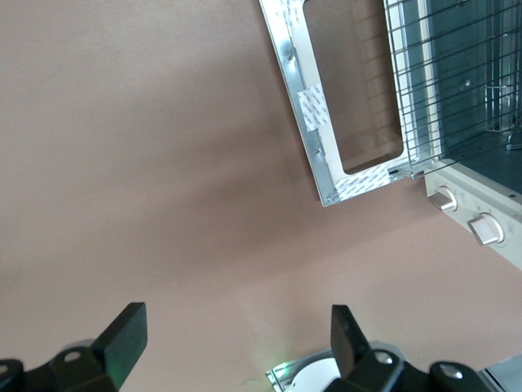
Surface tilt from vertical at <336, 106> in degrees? 90°
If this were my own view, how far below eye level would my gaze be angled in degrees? 63°
